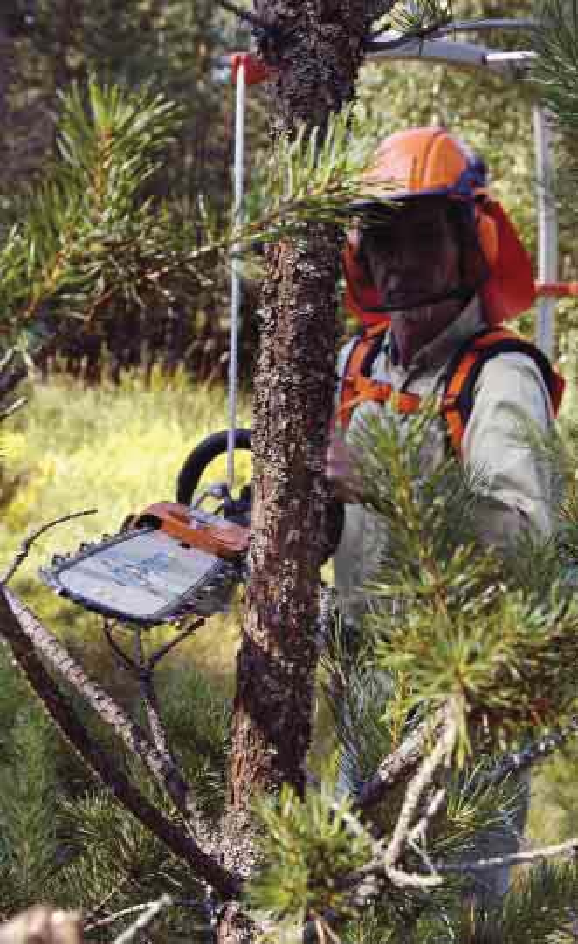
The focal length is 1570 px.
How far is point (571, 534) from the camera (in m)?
1.62
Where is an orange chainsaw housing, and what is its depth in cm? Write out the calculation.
Position in the image: (194, 529)
Edges: (133, 515), (247, 545)
Span in the image = sqrt((247 - 133)^2 + (545 - 515)^2) = 118 px
Actual span: about 13.3 cm
Depth = focal length * actual span / span in the image = 1570 * 13.3 / 118 = 177.0 cm
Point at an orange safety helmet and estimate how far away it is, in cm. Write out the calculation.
Position in the image: (451, 182)
Edges: (381, 143), (519, 313)
Span in the image = sqrt((519 - 381)^2 + (313 - 143)^2) = 219 px
Actual span: about 39.2 cm
Depth = focal length * actual span / span in the image = 1570 * 39.2 / 219 = 281.0 cm
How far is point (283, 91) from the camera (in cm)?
156.8
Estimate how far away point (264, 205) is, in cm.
134.5
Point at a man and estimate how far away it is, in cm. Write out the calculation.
Position in the image: (442, 348)
Edges: (426, 128), (495, 892)
Span in the image = sqrt((495 - 426)^2 + (892 - 128)^2) = 767 px
Actual span: about 129.9 cm
Depth = focal length * actual span / span in the image = 1570 * 129.9 / 767 = 265.9 cm
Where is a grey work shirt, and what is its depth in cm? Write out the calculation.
Position in the image: (479, 445)
Edges: (353, 616), (514, 355)
Span in the image = sqrt((514 - 353)^2 + (616 - 355)^2) = 307 px
Actual span: about 46.0 cm
Depth = focal length * actual span / span in the image = 1570 * 46.0 / 307 = 235.2 cm
